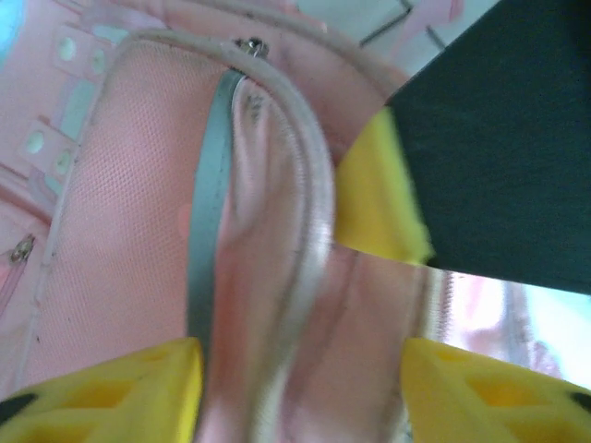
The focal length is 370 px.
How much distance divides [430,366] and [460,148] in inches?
1.79

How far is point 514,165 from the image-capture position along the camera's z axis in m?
0.065

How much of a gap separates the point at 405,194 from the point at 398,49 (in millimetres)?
250

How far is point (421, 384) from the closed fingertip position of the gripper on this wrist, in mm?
30

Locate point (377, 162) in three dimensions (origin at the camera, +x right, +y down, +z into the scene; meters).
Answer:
(0.018, -0.013, 0.081)

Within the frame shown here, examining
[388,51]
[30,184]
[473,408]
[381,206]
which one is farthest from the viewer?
[388,51]

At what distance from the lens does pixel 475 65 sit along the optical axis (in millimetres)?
68

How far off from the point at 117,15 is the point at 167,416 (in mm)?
262

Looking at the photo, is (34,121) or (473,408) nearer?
(473,408)

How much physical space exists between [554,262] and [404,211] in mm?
28

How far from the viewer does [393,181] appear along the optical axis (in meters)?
0.078

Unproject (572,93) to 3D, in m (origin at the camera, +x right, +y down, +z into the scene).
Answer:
(0.046, -0.022, 0.060)

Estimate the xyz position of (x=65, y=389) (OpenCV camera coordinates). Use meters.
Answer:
(-0.042, 0.030, 0.066)

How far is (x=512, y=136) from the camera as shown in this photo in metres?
0.065

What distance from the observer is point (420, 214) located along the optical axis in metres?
0.075

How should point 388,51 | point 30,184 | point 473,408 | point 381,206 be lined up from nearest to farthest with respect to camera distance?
point 473,408 < point 381,206 < point 30,184 < point 388,51

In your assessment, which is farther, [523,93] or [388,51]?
[388,51]

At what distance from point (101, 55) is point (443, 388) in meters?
0.267

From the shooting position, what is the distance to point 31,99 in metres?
0.233

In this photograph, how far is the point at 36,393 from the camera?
0.065m

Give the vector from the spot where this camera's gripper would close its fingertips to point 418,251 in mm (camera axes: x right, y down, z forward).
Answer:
(25, -28, -18)

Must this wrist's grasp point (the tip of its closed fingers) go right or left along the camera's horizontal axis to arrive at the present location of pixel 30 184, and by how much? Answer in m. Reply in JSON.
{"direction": "left", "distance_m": 0.162}

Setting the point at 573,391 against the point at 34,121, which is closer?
the point at 573,391

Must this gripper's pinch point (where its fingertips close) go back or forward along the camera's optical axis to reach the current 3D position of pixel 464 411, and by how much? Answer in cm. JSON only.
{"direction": "back", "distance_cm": 3.2}

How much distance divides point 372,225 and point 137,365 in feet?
0.198

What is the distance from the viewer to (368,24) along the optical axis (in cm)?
28.8

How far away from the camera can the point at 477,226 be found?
0.069 meters
